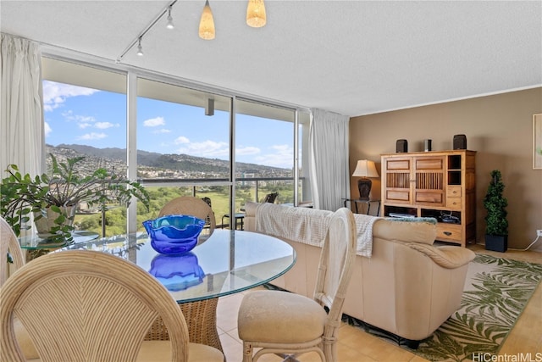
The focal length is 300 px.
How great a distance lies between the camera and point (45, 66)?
3.16 metres

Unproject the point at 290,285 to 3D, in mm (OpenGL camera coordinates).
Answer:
(179, -937, -2717)

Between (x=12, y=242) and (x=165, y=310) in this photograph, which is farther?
(x=12, y=242)

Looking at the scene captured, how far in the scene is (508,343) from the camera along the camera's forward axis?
78.0 inches

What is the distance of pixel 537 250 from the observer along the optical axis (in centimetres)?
429

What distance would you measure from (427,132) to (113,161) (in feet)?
16.4

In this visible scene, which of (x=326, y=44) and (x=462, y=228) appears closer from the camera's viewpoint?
(x=326, y=44)

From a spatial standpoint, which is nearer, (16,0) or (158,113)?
(16,0)

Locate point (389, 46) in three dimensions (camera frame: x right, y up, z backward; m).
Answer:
(1.12, 1.28, -2.87)

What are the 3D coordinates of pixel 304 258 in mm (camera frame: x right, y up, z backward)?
(284, -661, -2561)

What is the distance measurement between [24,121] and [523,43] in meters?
4.62

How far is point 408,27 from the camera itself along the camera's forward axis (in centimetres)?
250

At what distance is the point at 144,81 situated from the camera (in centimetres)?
381

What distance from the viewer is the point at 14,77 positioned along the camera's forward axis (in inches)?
106

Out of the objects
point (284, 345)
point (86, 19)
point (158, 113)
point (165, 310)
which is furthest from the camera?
point (158, 113)

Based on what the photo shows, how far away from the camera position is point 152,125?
384 centimetres

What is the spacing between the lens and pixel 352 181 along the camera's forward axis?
650 cm

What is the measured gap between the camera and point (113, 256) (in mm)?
625

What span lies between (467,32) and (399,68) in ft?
2.96

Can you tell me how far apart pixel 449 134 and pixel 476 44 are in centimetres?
255

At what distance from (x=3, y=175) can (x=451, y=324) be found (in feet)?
12.6

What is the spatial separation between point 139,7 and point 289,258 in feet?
6.85

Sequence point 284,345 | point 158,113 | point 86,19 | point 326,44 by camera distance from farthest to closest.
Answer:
point 158,113 > point 326,44 > point 86,19 > point 284,345
